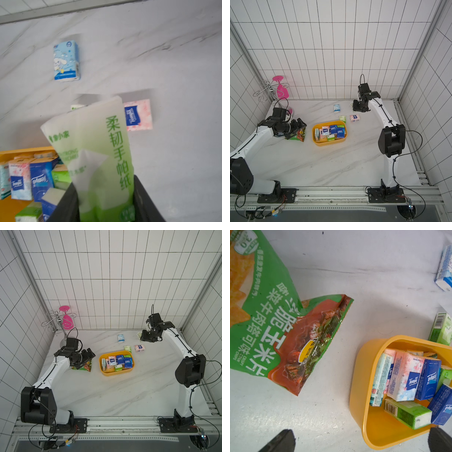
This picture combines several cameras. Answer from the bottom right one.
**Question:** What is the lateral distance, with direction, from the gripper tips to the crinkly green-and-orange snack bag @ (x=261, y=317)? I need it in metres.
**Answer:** Estimate: 0.079 m to the left.

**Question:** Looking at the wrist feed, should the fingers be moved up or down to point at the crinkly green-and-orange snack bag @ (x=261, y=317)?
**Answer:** Up, in its own frame.

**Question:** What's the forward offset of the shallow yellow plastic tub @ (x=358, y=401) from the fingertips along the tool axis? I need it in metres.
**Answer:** Estimated 0.093 m.

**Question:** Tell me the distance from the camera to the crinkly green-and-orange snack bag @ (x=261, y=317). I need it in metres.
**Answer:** Depth: 0.117 m.

